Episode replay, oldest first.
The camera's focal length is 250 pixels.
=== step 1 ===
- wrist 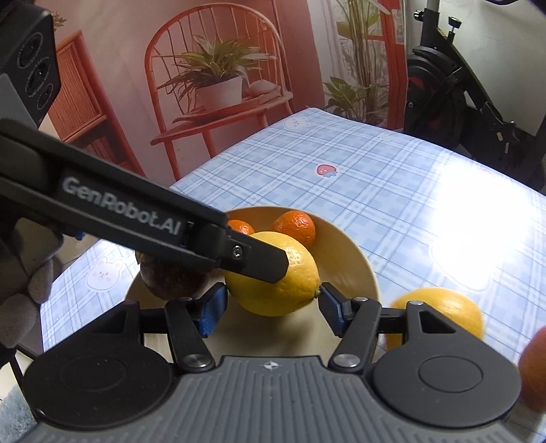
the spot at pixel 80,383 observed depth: 3.8cm
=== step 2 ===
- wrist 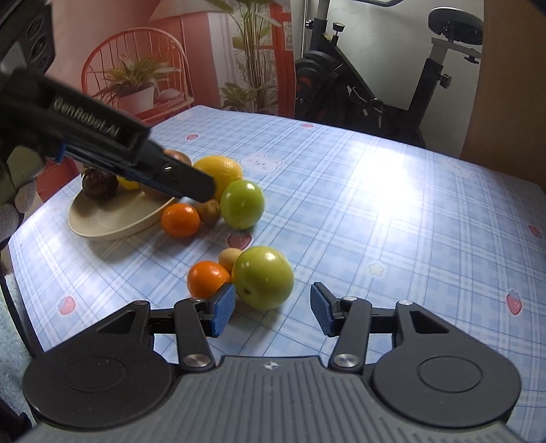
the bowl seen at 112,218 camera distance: 29.9cm
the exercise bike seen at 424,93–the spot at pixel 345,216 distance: 76.8cm
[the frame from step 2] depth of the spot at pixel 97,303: 20.7cm
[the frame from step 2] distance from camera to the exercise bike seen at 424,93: 69.7cm
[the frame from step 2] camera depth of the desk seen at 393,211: 27.8cm
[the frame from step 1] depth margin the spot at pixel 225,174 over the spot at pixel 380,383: 29.7cm
